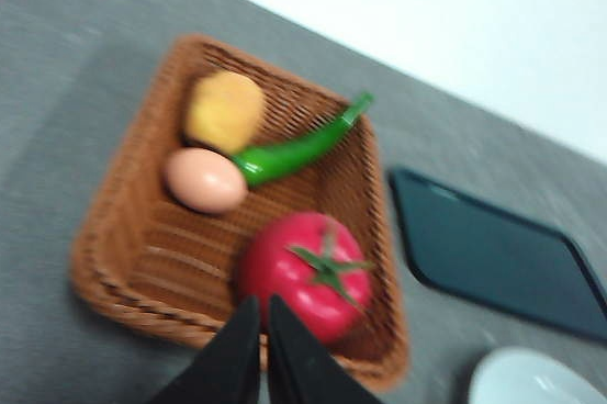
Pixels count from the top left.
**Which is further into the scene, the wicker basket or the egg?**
Of the wicker basket and the egg, the more distant from the viewpoint is the egg.

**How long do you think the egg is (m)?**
At full length, the egg measures close to 0.060 m.

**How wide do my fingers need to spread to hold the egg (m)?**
A gripper closing on the egg needs an opening of about 0.041 m.

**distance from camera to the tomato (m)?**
The camera is separated from the tomato by 0.284 m.

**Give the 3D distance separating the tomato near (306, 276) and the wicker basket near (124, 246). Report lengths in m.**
The 3D distance between the tomato and the wicker basket comes to 0.110 m.

